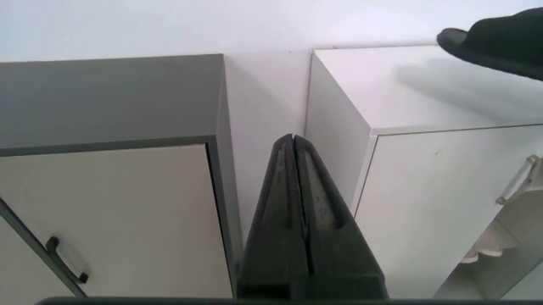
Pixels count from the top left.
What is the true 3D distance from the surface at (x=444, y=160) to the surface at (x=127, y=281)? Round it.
50 centimeters
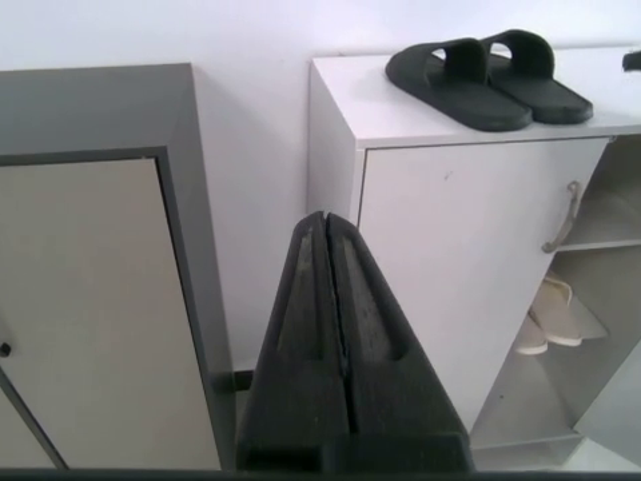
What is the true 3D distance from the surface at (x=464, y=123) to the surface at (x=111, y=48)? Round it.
45 centimeters
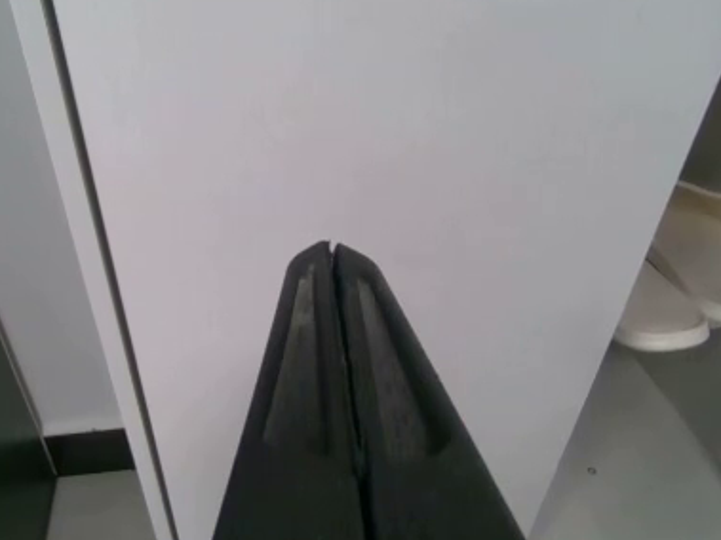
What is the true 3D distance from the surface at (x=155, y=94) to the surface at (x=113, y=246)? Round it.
7 centimeters
